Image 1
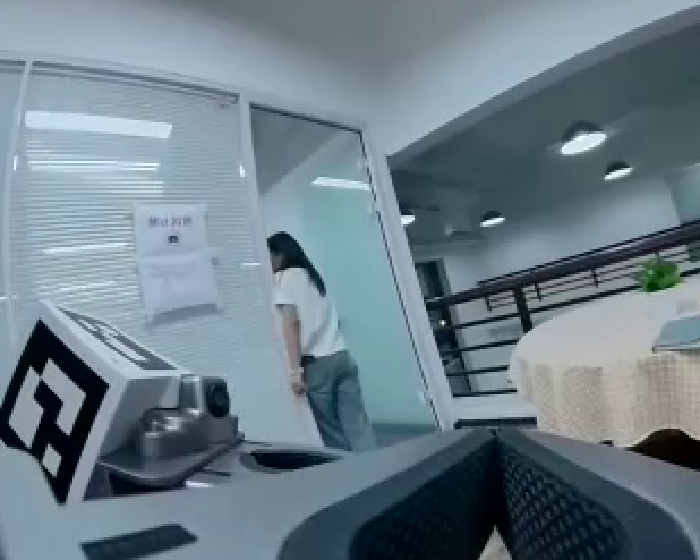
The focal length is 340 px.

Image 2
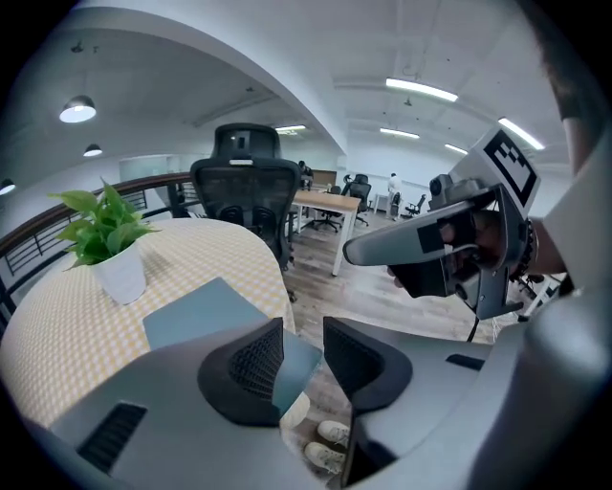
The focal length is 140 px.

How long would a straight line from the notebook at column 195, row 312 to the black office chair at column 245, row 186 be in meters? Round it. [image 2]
0.6 metres
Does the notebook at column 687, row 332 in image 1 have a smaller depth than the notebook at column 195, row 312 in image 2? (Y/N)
N
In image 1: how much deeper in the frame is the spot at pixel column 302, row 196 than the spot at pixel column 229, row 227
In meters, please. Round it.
0.7 metres
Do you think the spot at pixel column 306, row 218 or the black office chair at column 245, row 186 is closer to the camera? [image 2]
the black office chair at column 245, row 186
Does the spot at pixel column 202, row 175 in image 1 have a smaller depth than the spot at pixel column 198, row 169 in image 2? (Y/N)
N
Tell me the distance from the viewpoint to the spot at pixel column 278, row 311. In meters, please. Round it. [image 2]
0.2 metres
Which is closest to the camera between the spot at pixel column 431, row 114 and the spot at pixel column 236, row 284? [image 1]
the spot at pixel column 236, row 284
